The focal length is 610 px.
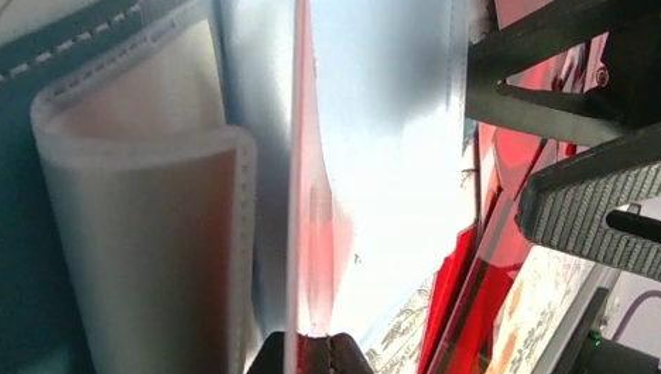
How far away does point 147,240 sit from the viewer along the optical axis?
0.09 m

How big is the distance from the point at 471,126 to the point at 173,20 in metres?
0.13

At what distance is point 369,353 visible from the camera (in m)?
0.18

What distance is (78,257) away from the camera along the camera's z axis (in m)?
0.08

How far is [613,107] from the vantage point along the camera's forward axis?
178 millimetres

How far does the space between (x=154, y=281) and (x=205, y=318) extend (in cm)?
1.4

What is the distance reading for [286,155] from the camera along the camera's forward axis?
11.1cm

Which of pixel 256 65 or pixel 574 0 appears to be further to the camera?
pixel 574 0

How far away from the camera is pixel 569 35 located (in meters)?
0.16

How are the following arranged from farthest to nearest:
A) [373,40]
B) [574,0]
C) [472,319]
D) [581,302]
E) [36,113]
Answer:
[581,302], [472,319], [574,0], [373,40], [36,113]

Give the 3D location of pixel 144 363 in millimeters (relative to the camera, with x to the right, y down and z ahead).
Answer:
(-29, 27, 94)

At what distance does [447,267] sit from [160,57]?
0.16m

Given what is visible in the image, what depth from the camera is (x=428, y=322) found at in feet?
0.73

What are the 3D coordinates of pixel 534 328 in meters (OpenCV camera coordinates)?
(0.130, 0.090, 0.405)

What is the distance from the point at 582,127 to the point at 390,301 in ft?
0.24

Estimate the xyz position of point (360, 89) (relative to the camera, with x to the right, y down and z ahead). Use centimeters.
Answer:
(0.6, -2.0, 12.6)

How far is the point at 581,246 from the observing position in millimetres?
127

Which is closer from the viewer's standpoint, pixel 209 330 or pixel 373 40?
pixel 209 330

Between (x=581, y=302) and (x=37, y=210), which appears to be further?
(x=581, y=302)

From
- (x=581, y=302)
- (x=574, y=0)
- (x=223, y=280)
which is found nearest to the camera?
(x=223, y=280)

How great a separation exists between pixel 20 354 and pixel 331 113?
6.8 centimetres

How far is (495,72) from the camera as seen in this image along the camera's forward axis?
16.0 centimetres
